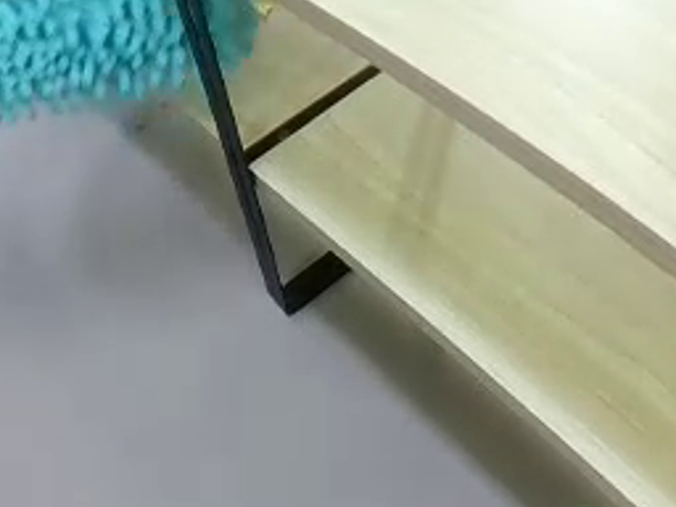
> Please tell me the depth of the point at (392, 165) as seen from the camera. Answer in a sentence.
The point at (392, 165) sits about 57.6 cm away.
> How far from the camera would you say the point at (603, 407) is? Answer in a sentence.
I'd say 46.3 cm.
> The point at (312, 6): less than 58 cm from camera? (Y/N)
Y.
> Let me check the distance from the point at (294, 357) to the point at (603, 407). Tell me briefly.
Best guess: 28.0 cm.
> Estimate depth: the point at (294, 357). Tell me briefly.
Close to 68.9 cm.
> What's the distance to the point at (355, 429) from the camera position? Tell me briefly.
About 64.8 cm from the camera.
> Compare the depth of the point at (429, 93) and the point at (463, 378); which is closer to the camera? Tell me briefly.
Closer: the point at (429, 93)
